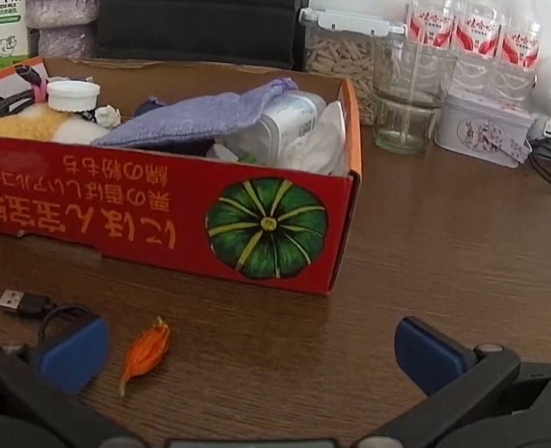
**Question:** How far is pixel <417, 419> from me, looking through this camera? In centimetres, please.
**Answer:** 6.4 cm.

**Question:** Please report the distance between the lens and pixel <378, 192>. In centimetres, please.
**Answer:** 35.1 cm.

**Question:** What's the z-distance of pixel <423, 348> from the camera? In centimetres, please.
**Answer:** 11.2 cm.

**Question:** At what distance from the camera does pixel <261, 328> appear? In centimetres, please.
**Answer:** 20.9 cm.

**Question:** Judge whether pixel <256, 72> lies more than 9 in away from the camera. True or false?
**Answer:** True.

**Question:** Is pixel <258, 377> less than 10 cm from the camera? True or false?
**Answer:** False.

